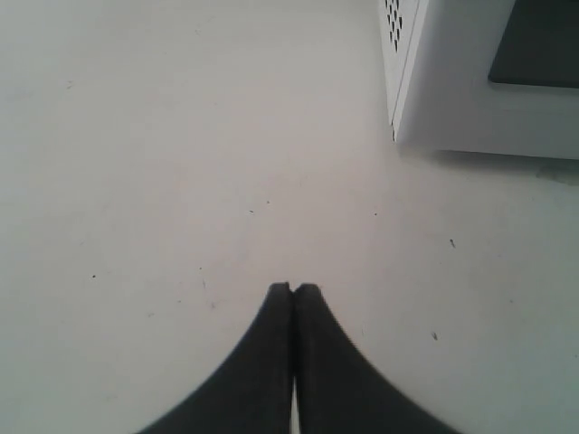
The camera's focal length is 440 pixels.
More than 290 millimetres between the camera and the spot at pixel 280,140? Yes.
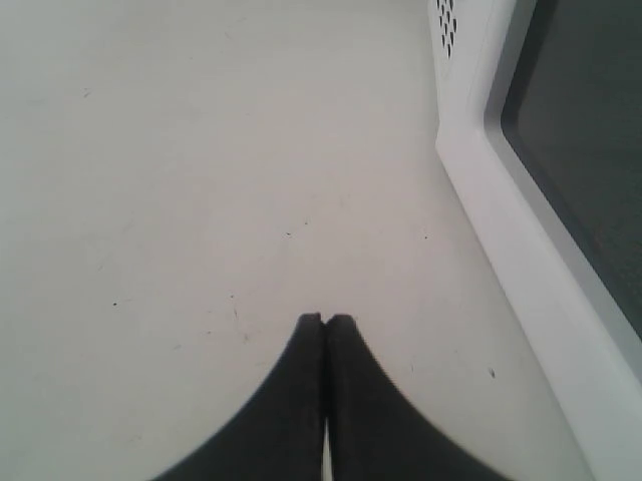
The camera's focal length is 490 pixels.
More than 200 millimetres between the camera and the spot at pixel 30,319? Yes.
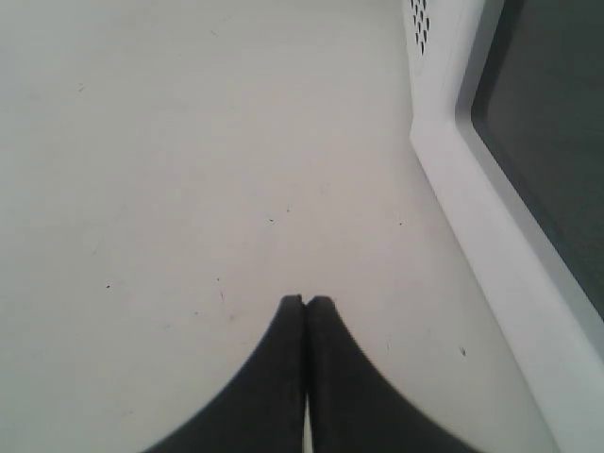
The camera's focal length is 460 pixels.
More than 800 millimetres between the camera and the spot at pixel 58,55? No.
